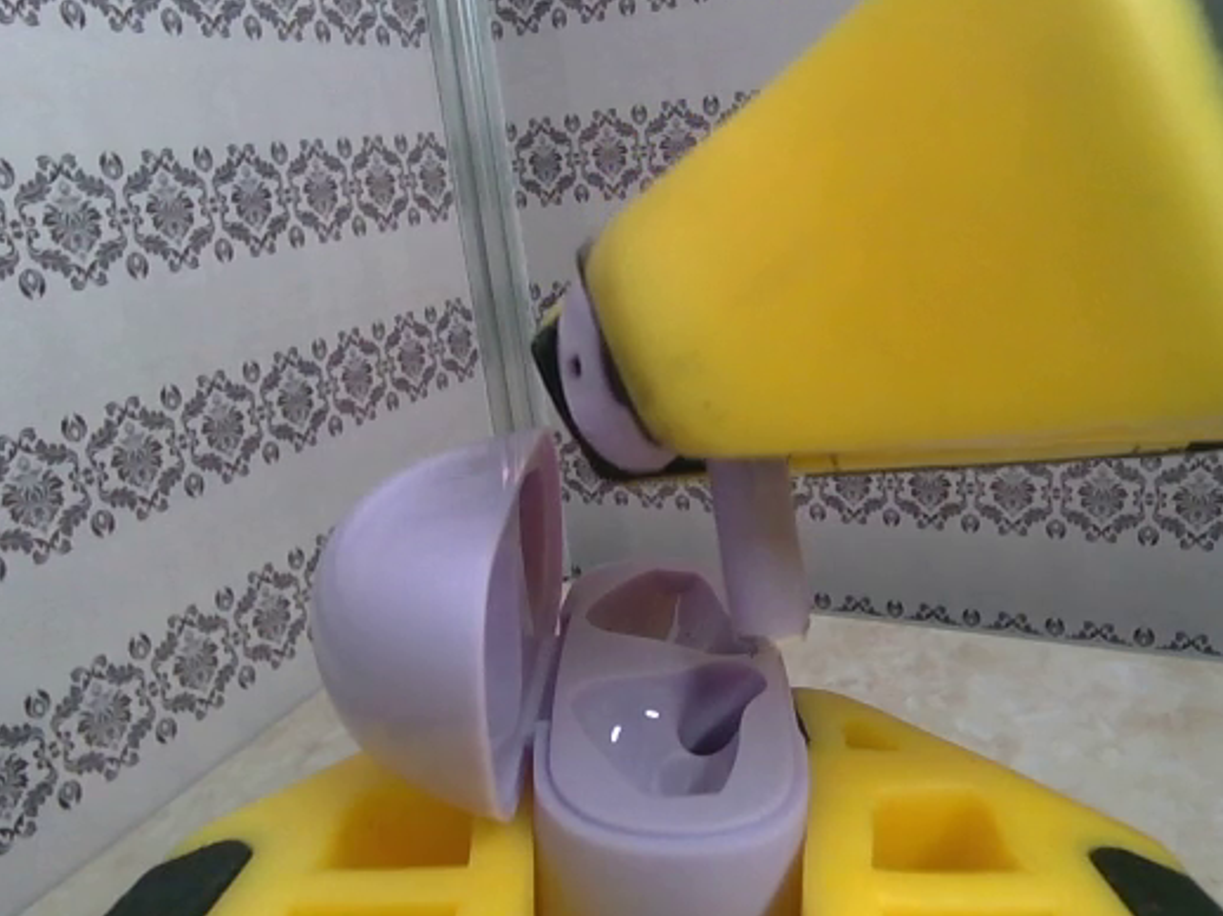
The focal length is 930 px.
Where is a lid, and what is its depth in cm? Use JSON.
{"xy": [435, 589], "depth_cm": 6.2}
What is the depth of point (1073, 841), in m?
0.06
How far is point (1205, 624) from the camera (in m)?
0.64
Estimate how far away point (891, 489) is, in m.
0.71
